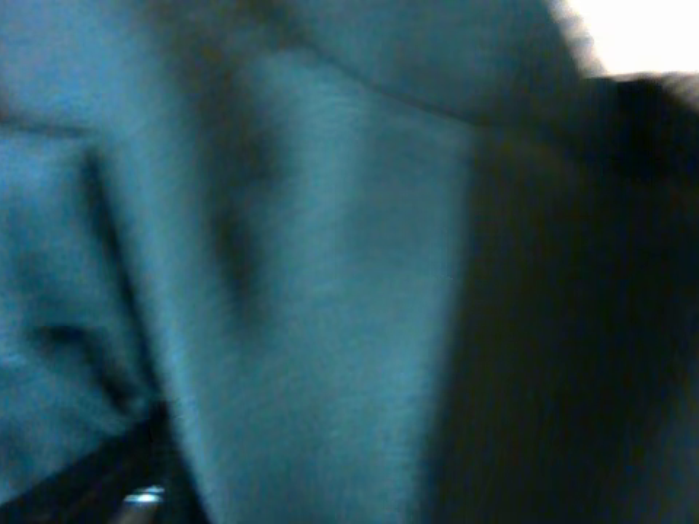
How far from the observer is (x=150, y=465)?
0.079 m

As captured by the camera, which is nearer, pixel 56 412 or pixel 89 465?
pixel 89 465

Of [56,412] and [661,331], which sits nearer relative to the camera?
[661,331]

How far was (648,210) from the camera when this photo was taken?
8.5 cm

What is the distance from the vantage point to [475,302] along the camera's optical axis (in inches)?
3.04

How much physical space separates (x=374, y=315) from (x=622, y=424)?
4.5cm

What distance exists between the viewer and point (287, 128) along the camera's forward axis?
0.091m

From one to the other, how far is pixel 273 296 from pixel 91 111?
0.194ft

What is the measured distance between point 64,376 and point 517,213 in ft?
0.326

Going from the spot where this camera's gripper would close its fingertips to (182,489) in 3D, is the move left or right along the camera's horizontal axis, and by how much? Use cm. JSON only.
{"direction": "left", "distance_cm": 3.1}

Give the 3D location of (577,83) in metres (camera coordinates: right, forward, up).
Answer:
(0.043, 0.086, 0.033)

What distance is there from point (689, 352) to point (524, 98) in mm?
57

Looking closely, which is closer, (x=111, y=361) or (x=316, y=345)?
(x=316, y=345)

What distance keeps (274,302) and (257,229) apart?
0.015 meters

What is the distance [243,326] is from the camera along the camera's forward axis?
0.081 meters

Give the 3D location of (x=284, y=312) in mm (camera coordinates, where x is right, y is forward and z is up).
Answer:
(-11, 82, -9)

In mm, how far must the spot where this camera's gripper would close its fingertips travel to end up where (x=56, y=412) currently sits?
73

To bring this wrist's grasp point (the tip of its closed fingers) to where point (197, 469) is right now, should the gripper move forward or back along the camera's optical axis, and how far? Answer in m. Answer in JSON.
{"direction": "back", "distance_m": 0.021}

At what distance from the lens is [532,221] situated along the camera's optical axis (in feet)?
0.273

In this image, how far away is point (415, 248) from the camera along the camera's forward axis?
0.080 m

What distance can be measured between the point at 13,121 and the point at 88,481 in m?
0.088

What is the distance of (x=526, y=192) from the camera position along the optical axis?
0.084 m

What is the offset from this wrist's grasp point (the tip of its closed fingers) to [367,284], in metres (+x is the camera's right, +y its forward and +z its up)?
(-0.002, -0.014, 0.031)

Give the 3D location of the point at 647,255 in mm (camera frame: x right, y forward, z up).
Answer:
(57, 86, 1)

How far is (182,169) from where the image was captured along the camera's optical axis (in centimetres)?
9.0
